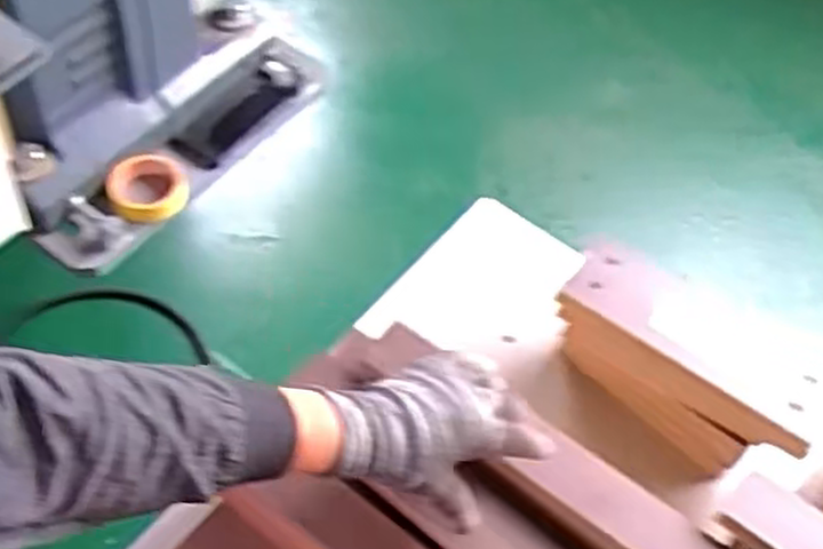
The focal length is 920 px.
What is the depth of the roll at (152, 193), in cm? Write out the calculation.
Edge pixels: (104, 188), (190, 188)
True size ≈ 10.9 cm
Apparent size = 190 - 104 = 86 px
Depth = focal length × true size / apparent size = 920 × 10.9 / 86 = 116.6 cm
